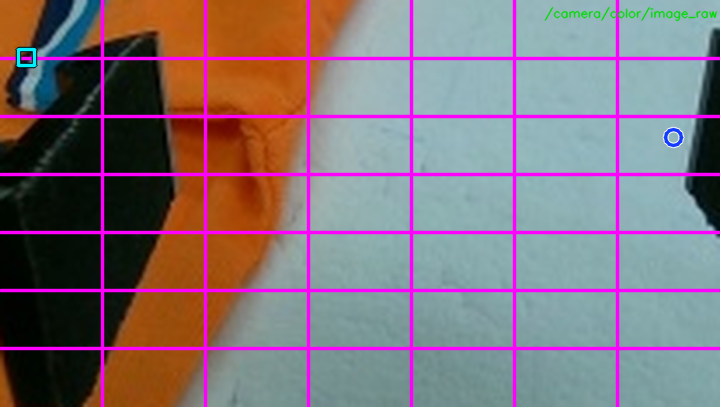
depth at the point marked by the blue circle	17.2 centimeters
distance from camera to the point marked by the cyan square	19.4 centimeters
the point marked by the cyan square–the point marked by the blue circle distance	16.2 centimeters
